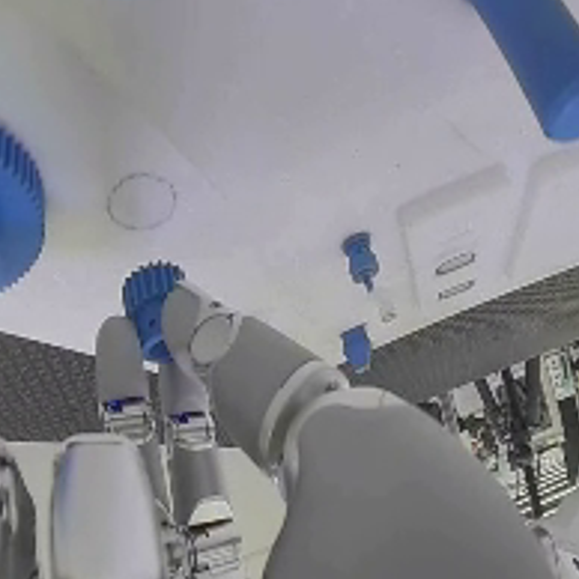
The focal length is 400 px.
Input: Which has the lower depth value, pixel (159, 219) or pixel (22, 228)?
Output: pixel (22, 228)
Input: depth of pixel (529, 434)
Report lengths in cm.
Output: 70.9
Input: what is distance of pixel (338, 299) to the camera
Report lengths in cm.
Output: 25.0
